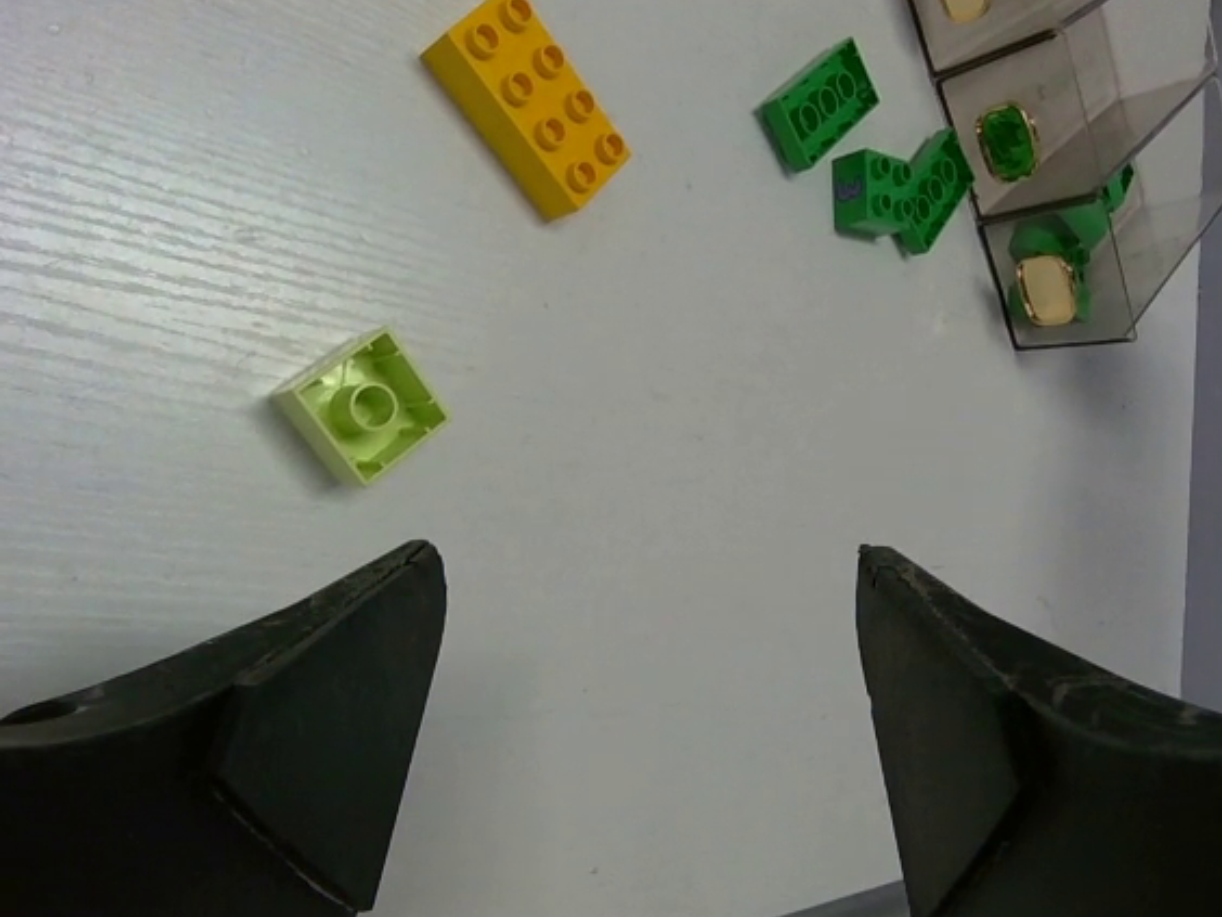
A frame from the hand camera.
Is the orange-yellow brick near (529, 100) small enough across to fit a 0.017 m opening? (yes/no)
No.
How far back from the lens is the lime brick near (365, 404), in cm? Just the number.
23.5
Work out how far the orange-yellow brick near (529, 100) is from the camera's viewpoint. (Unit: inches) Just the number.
10.3
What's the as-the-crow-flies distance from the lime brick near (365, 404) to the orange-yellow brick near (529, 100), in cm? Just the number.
10.7
